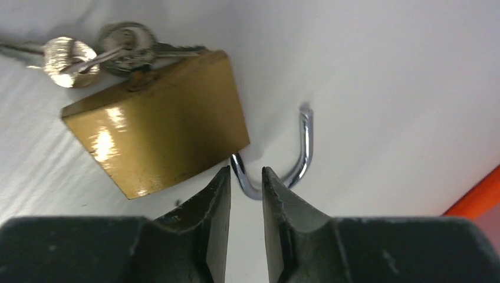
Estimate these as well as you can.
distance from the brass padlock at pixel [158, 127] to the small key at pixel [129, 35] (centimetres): 3.7
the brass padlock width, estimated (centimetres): 6.4
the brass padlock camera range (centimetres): 10.1
